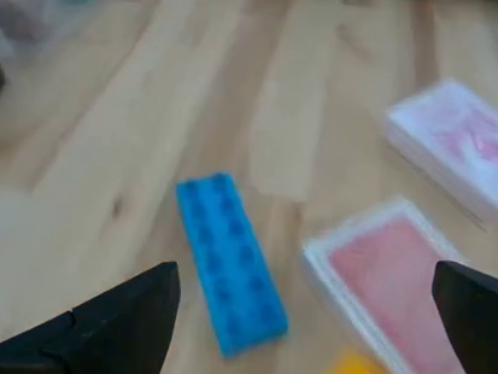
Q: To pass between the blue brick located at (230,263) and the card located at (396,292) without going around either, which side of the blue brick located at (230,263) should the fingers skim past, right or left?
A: Right
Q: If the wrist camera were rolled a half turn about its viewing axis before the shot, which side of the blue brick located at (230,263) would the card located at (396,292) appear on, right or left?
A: Left
